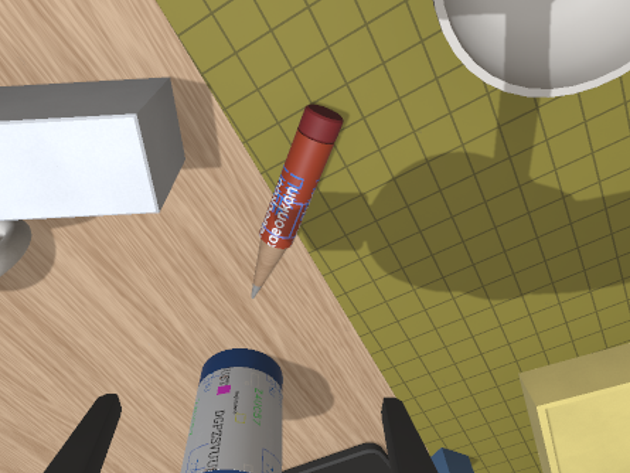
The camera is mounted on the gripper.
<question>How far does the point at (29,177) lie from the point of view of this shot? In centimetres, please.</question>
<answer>Around 15.7 cm.</answer>
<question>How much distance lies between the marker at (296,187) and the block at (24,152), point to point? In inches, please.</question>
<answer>Around 4.1 in, point to point.</answer>
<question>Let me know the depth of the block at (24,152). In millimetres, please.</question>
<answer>Somewhere near 152 mm.</answer>
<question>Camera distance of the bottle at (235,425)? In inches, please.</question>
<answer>Somewhere near 9.2 in.</answer>
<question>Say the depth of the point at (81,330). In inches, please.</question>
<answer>10.5 in or so.</answer>
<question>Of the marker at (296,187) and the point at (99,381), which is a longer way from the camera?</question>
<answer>The point at (99,381), by depth.</answer>
